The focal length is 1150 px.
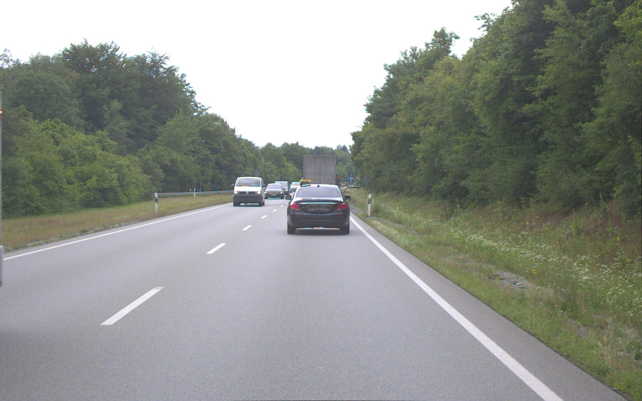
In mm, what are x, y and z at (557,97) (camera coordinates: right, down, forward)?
(7303, -3003, 35122)

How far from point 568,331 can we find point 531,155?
2710 cm

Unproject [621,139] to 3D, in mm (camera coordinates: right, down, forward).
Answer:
(6595, -1222, 24937)

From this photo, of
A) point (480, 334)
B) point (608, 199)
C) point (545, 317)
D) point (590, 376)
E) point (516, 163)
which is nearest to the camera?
point (590, 376)

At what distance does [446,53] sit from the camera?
7857 cm

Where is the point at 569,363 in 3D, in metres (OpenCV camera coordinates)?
(2.12, 1.41, 9.69)

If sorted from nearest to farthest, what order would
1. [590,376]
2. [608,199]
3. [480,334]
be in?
[590,376] → [480,334] → [608,199]

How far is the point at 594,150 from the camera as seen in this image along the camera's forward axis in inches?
1214

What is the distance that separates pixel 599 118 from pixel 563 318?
19.2m

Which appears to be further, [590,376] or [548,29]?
[548,29]

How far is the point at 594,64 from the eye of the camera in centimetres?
2969

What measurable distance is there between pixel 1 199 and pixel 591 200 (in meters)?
22.0

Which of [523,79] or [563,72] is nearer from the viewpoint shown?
[563,72]

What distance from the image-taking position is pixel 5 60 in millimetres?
75039

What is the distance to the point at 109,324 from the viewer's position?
40.0 feet

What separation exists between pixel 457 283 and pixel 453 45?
63.2 m

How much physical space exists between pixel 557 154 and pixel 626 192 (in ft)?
18.2

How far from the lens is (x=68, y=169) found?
74.6m

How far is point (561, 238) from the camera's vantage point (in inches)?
1133

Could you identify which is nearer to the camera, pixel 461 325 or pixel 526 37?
pixel 461 325

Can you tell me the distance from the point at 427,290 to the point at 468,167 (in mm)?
32041

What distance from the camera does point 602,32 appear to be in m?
28.3

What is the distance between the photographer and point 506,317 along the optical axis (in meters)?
13.0
